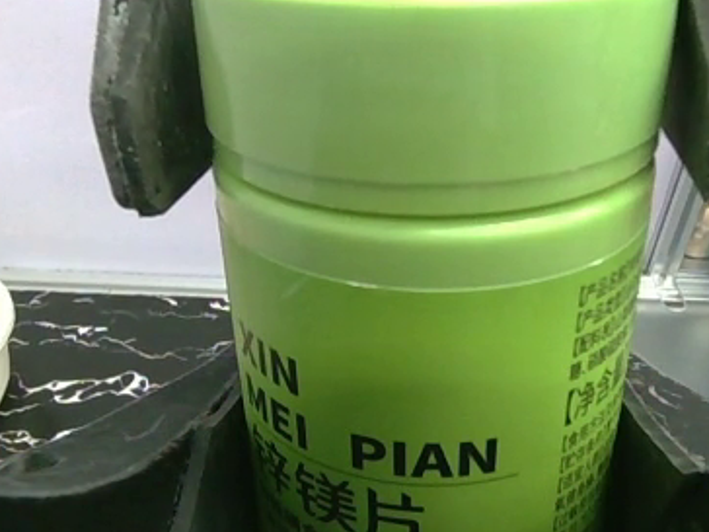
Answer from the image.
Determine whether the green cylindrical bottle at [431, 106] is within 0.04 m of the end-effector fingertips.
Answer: no
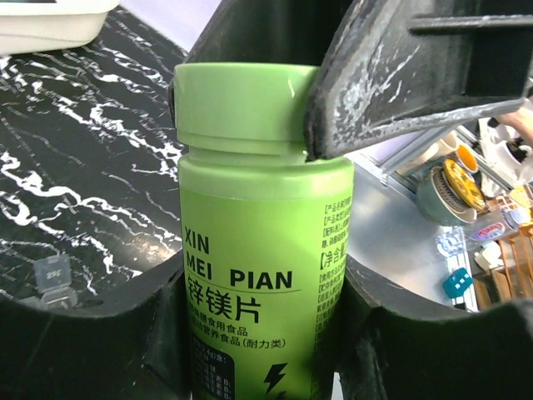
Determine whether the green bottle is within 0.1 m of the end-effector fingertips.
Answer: yes
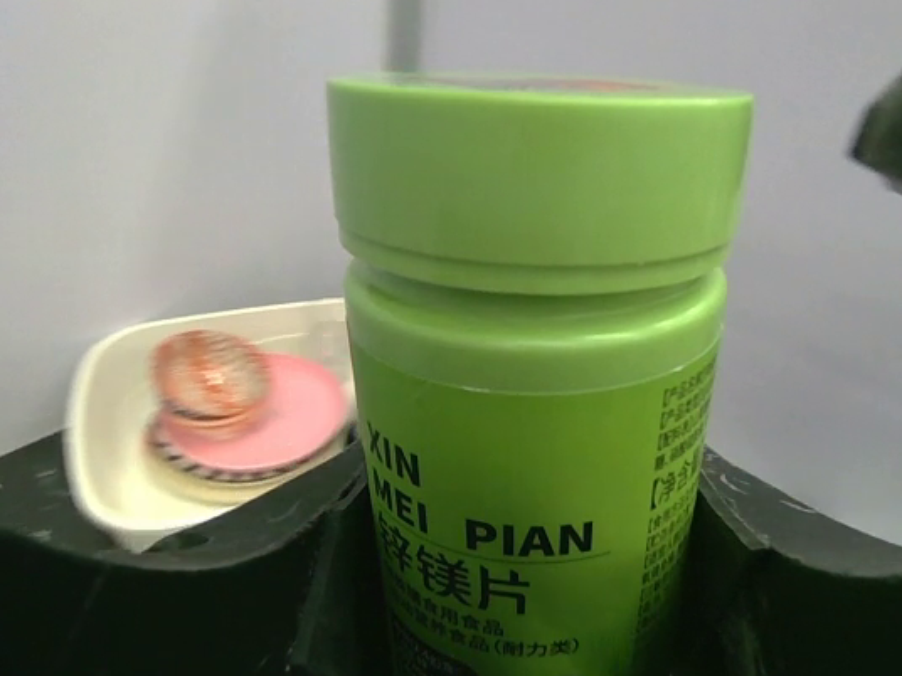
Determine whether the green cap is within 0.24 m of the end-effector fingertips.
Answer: yes
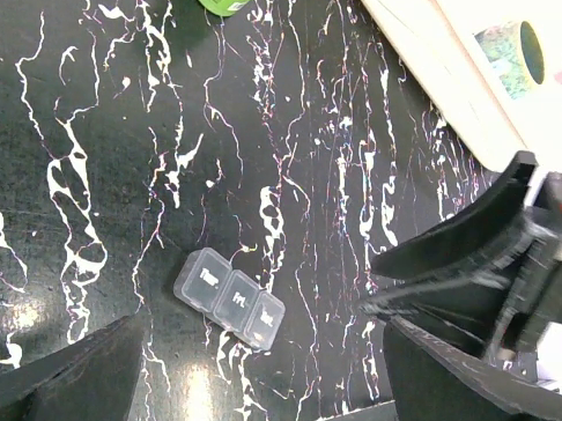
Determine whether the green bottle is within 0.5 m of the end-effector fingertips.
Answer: yes
